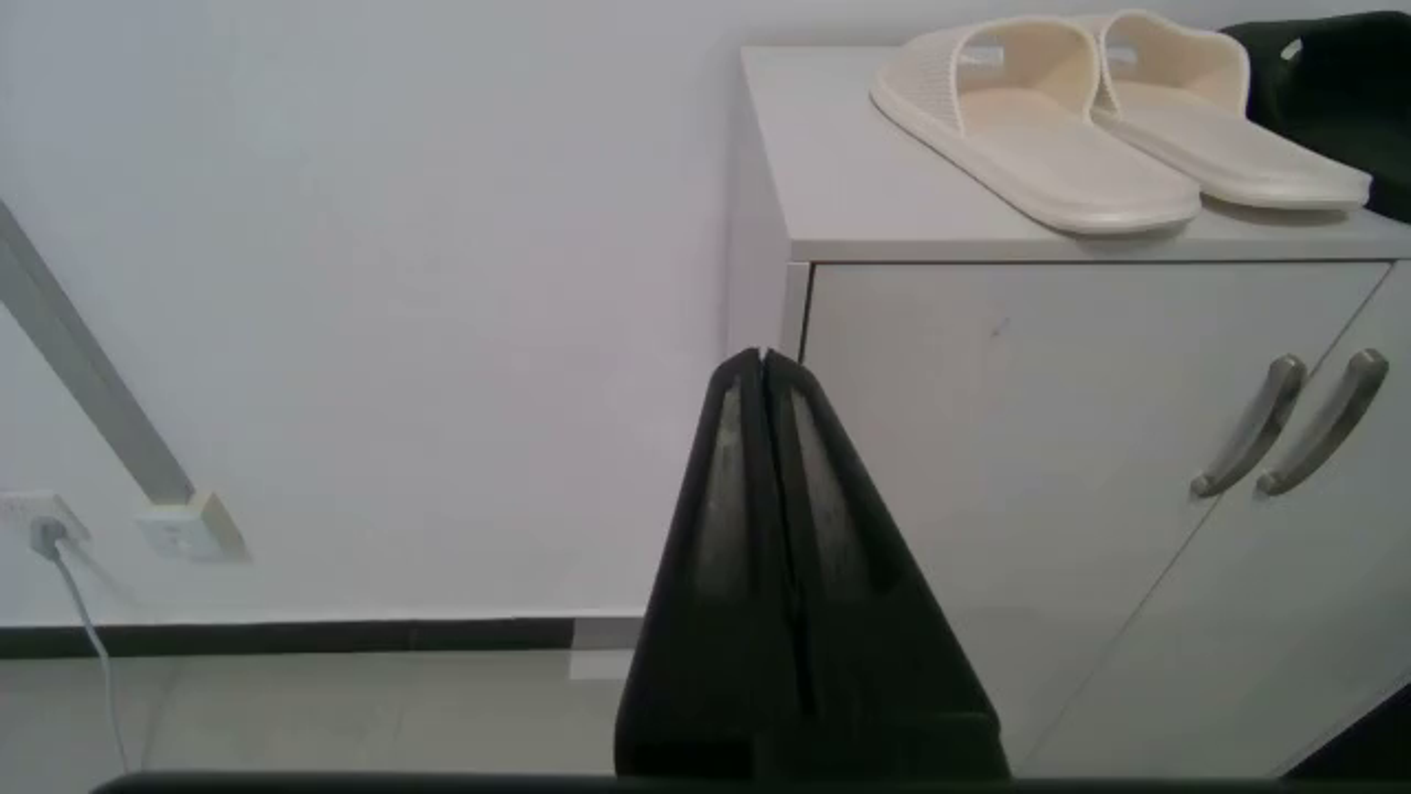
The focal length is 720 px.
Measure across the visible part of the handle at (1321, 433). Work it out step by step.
True size ≈ 8.0 cm
Endpoints: (1275, 494), (1381, 356)
Size in pixels = √((1381 - 1275)² + (494 - 356)²) = 174 px
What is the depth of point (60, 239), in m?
0.508
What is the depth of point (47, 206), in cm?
49.2
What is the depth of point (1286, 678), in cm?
49.7
